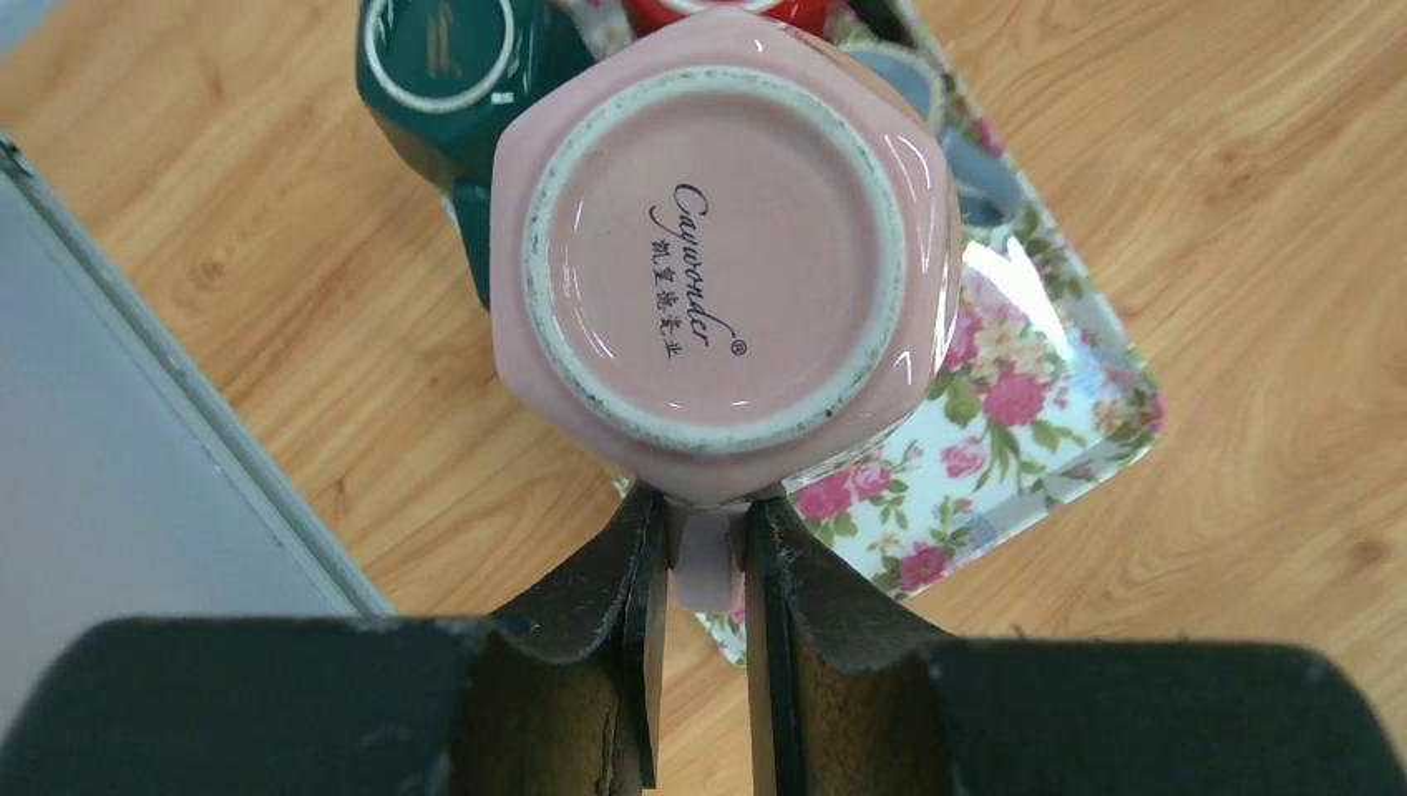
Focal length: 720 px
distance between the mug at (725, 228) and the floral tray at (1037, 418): 26.1 centimeters.
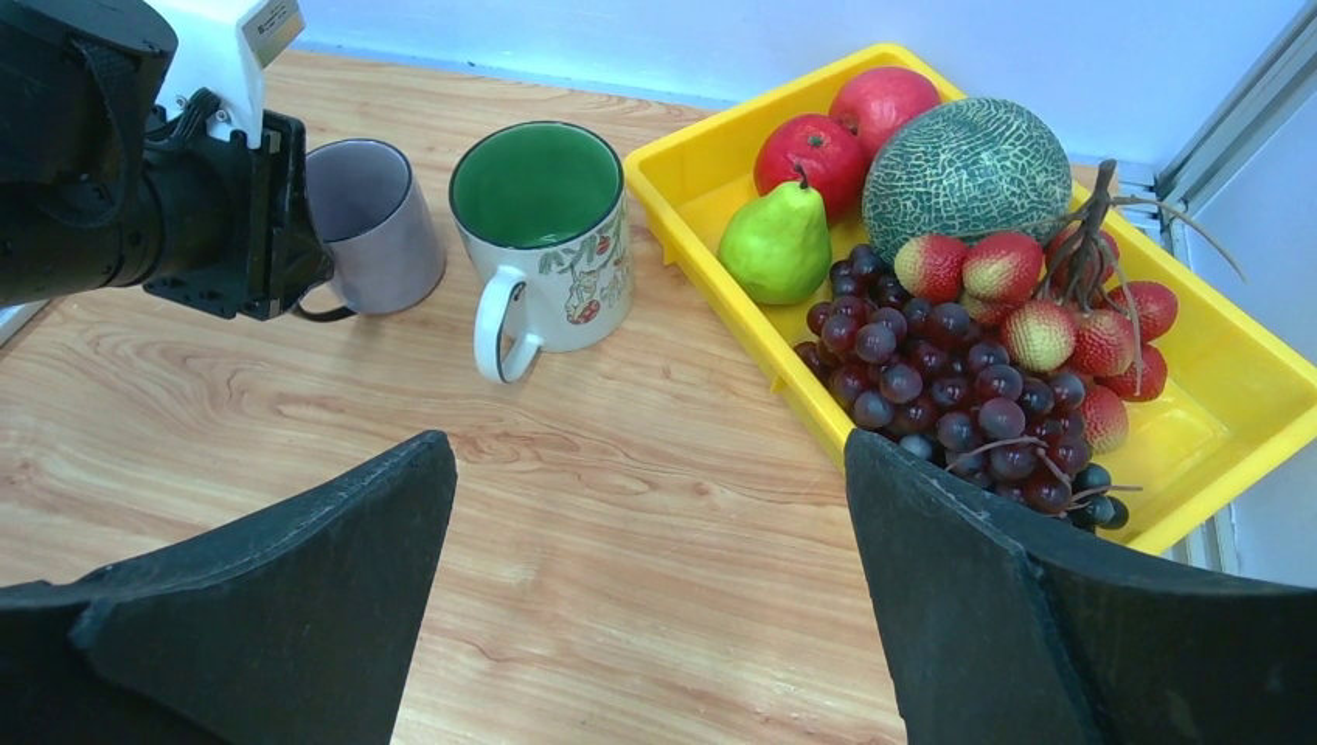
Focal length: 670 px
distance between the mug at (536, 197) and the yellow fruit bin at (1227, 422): 44.8 centimeters.
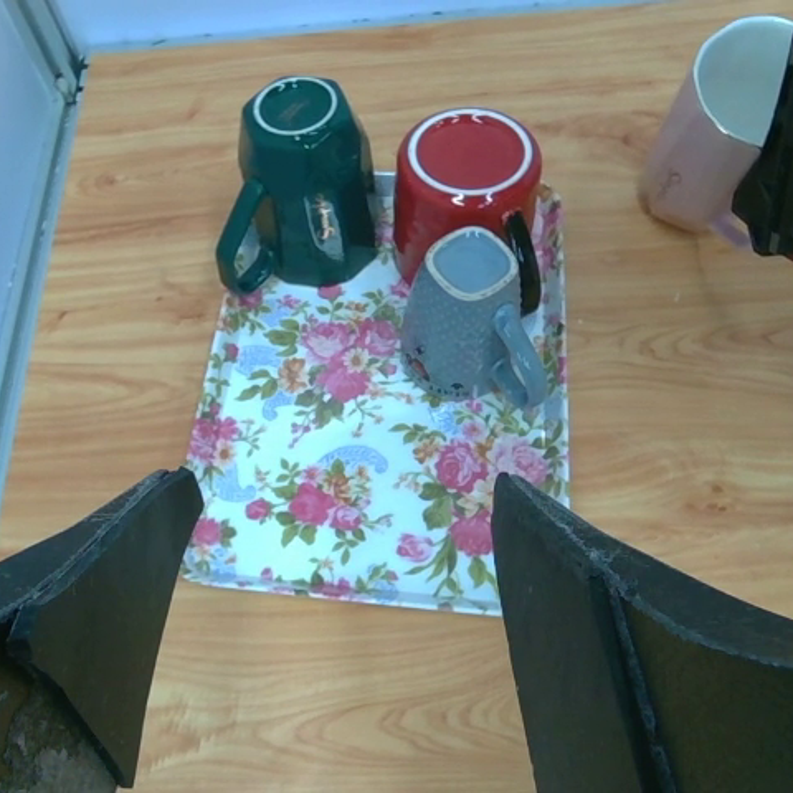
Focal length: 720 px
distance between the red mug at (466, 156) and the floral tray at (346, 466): 19.0 centimeters.
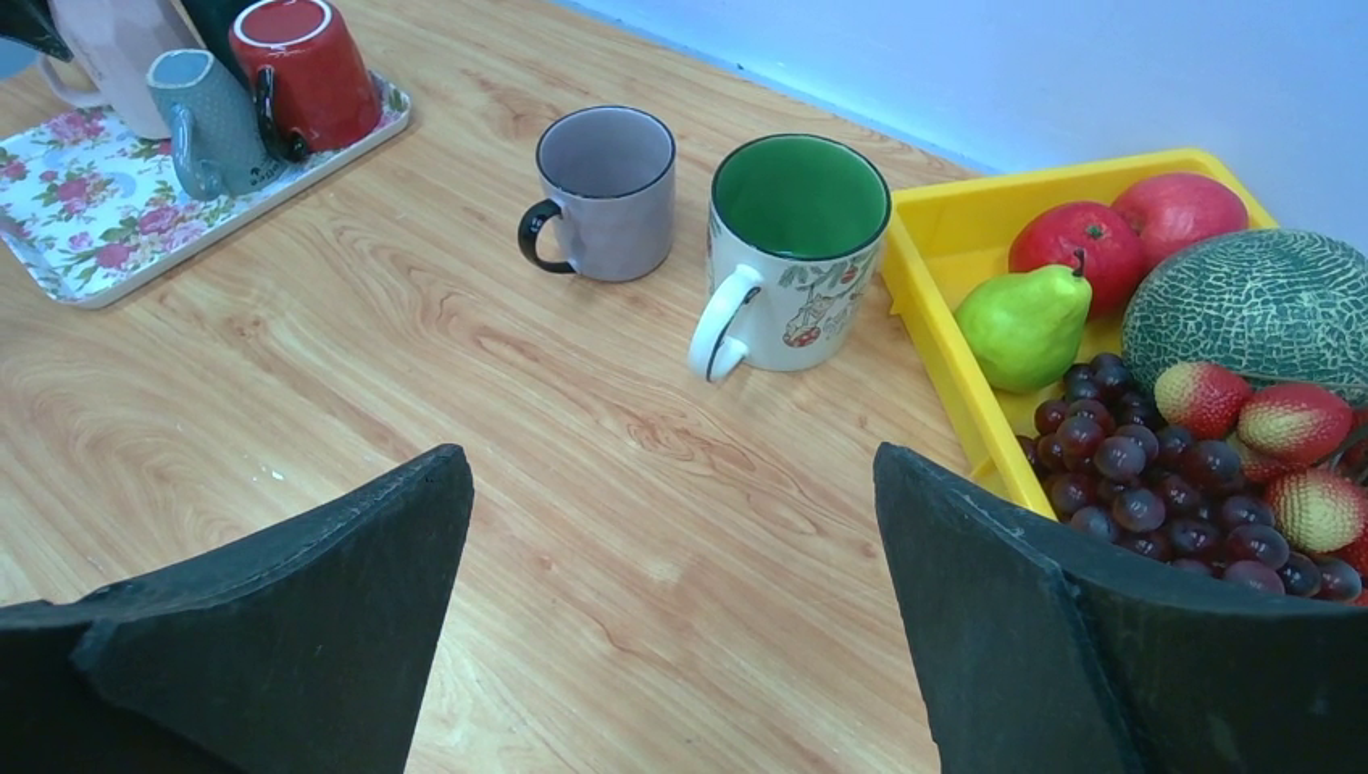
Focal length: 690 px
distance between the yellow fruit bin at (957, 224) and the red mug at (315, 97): 48.9 centimeters.
